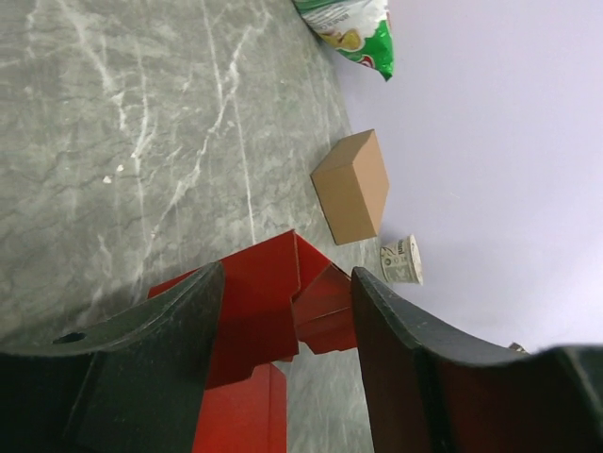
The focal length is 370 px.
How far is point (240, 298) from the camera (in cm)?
15.3
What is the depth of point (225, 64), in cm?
29.9
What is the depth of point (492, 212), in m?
0.645
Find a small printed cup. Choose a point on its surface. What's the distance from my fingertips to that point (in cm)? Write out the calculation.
Where the fingertips would meet: pixel (285, 272), depth ≈ 14.9 cm
Small printed cup: pixel (400, 260), depth ≈ 62.2 cm
Ahead = object depth - fingertip depth = 62.2 - 14.9 = 47.3 cm
Right of the fingertips ≈ 17.5 cm
Down from the fingertips ≈ 3.5 cm
Distance = sqrt(ahead^2 + right^2 + down^2) = sqrt(47.3^2 + 17.5^2 + 3.5^2) = 50.6 cm
